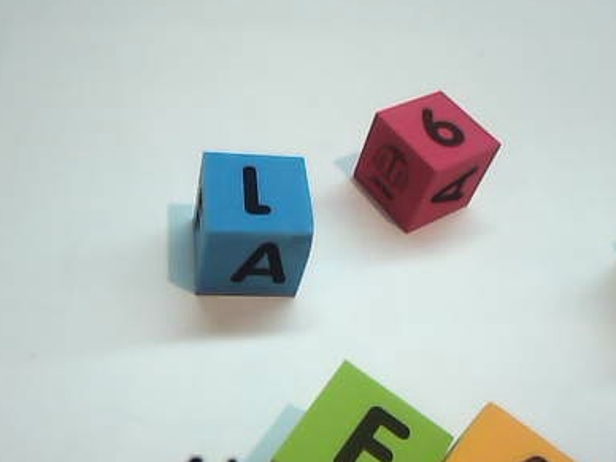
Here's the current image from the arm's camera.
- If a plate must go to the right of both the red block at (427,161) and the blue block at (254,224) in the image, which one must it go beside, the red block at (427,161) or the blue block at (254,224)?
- the red block
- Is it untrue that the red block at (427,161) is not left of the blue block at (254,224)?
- no
